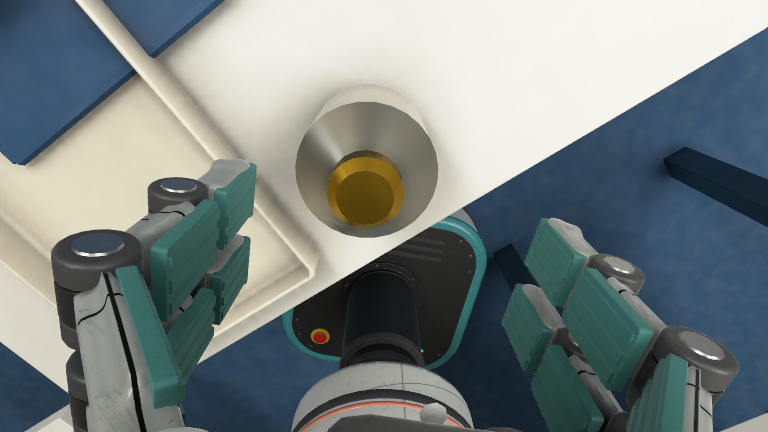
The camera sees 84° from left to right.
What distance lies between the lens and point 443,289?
1034 millimetres

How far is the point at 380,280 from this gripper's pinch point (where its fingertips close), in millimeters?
822

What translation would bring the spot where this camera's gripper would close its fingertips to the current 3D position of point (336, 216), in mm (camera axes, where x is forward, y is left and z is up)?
(89, 28, 16)

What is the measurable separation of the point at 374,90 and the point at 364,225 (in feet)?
0.342

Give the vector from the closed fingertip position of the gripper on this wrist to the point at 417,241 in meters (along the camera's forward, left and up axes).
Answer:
(0.831, -0.075, -0.042)

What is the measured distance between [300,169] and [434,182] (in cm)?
8.2

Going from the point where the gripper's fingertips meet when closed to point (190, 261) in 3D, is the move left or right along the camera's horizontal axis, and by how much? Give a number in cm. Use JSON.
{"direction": "left", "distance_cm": 4.7}

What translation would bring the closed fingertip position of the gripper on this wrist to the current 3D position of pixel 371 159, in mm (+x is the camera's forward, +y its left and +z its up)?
(75, 8, 46)

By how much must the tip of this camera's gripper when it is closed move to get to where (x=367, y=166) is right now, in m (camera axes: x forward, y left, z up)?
(0.073, 0.011, 0.042)

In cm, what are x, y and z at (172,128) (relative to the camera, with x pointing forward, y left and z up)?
(32.5, 16.1, 6.7)

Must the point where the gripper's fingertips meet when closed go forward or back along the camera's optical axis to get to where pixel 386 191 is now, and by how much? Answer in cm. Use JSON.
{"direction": "forward", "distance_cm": 7.6}

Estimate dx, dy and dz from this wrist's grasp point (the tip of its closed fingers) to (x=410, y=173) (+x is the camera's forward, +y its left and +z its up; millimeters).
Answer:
(98, -13, 41)

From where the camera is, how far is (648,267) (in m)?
1.249

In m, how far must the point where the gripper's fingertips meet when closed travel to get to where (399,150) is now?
0.107

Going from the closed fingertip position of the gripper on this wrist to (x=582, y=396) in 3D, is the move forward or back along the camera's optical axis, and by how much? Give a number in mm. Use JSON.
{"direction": "back", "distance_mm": 35}

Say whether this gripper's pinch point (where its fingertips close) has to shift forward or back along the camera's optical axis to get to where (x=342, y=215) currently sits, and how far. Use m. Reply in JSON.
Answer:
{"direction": "forward", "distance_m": 0.083}

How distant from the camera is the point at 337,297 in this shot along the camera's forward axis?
1040mm

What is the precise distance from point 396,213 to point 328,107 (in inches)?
3.34

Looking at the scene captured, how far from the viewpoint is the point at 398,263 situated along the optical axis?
1003 mm

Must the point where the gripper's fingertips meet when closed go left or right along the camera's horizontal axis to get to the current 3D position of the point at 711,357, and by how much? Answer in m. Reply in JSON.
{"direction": "right", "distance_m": 0.066}
